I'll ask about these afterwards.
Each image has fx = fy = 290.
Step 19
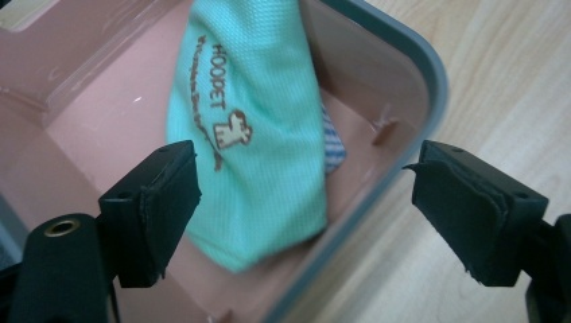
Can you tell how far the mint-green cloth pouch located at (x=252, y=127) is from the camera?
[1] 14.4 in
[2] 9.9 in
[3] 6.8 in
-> 3
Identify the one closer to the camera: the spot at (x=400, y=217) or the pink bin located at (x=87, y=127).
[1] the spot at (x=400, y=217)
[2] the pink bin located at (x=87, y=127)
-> 1
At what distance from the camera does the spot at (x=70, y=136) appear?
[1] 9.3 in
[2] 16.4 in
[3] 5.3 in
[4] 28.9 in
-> 1
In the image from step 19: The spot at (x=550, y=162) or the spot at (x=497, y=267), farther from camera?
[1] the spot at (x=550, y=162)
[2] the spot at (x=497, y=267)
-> 1
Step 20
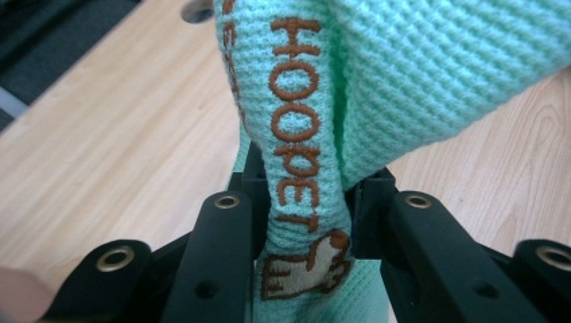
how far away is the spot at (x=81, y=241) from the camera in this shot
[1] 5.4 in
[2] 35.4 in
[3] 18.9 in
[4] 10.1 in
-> 4
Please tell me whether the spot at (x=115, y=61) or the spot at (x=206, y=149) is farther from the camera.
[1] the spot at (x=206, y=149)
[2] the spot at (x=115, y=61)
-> 2
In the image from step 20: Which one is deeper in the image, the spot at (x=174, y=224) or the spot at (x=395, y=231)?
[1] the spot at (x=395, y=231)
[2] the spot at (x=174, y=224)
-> 2
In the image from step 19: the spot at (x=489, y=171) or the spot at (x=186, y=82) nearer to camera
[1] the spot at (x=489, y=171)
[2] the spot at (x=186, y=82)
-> 1
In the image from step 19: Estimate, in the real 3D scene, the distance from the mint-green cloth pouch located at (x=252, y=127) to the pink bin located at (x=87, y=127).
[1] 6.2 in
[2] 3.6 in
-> 1
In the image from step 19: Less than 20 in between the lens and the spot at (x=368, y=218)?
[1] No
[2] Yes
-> 2
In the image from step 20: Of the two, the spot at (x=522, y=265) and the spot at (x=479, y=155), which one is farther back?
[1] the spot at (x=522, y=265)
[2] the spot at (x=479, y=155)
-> 2
